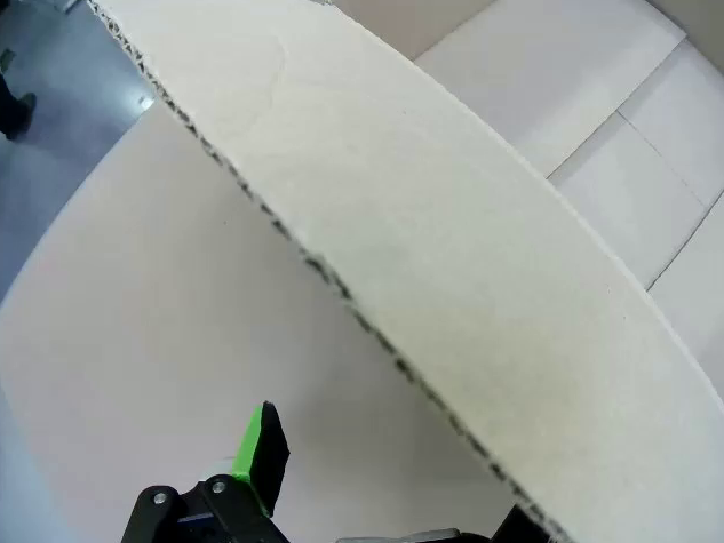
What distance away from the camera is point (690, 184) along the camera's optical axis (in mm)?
213

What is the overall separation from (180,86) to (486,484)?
256mm

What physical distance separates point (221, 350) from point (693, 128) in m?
0.372

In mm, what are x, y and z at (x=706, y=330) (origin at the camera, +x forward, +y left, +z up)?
(199, -222, -38)

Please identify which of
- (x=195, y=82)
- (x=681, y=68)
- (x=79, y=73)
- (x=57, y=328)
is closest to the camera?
(x=195, y=82)

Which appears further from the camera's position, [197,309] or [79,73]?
[79,73]

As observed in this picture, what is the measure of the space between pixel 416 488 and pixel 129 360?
0.747 ft

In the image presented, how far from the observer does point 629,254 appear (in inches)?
8.55

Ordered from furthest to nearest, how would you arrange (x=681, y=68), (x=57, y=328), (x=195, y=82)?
(x=57, y=328), (x=681, y=68), (x=195, y=82)

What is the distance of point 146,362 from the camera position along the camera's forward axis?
10.84 inches

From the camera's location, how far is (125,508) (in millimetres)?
266

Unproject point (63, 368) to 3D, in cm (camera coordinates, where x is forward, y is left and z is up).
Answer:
(29.6, 26.7, -8.7)

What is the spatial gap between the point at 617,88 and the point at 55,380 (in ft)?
1.697

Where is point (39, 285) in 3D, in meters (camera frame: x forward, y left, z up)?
(0.315, 0.312, -0.013)

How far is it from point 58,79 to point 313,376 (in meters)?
2.422

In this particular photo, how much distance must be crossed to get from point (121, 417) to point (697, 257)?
1.420 feet

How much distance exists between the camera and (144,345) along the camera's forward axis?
0.278 meters

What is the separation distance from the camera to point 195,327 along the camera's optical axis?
270mm

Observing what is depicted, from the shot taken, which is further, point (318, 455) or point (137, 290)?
point (137, 290)

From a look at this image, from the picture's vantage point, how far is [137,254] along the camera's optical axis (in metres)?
0.289

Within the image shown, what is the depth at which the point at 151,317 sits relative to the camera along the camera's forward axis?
27.9 centimetres

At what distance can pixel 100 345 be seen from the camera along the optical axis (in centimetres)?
28.8
